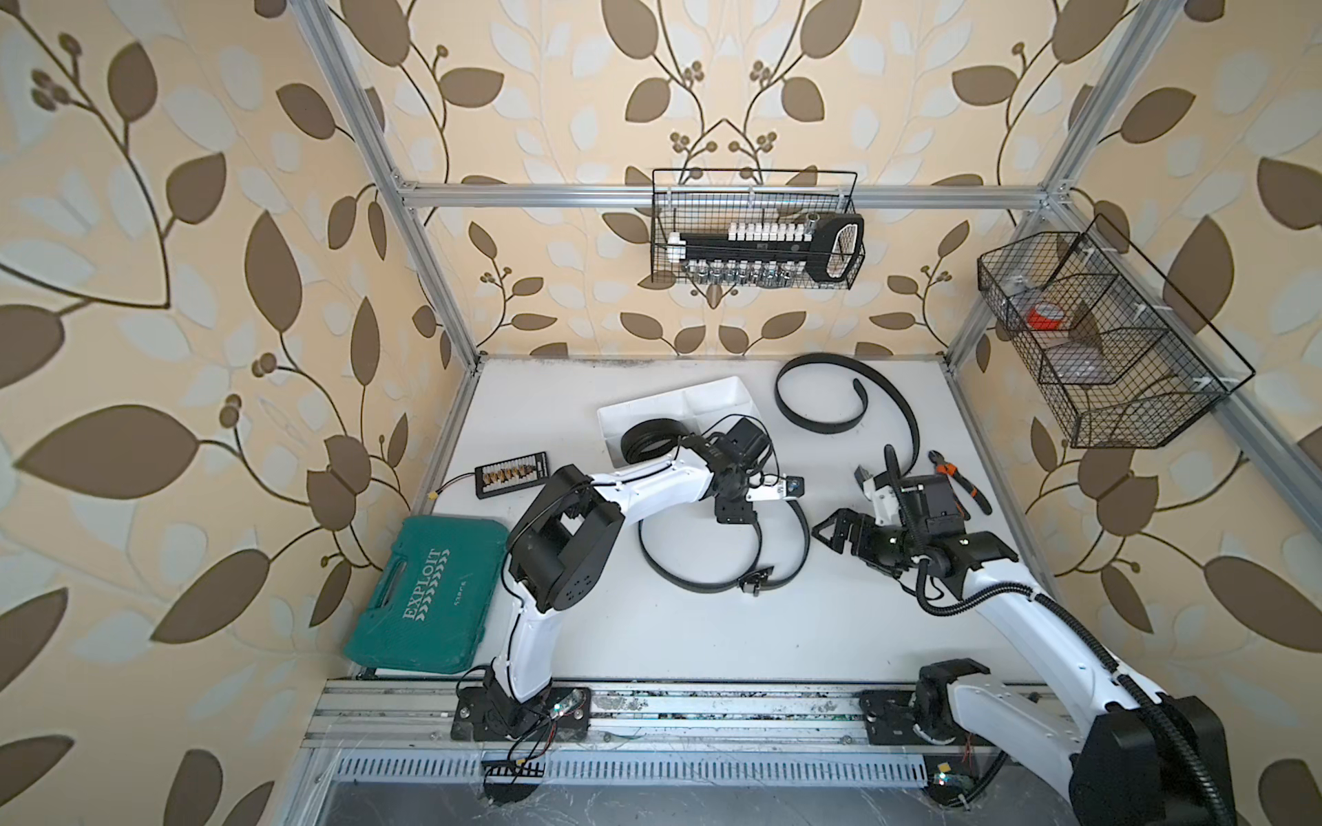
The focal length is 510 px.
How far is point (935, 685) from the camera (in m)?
0.672
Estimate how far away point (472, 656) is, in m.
0.800
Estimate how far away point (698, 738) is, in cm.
74.9
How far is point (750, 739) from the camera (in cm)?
74.7
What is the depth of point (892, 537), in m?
0.722
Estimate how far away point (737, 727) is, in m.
0.749
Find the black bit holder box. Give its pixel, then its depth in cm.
(529, 471), 101.5 cm
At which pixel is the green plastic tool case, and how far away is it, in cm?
(436, 621), 80.3 cm
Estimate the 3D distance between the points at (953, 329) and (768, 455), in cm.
71.0
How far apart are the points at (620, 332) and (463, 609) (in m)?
0.670
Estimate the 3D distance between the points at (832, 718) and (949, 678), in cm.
20.2
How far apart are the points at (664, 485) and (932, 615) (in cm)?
32.8
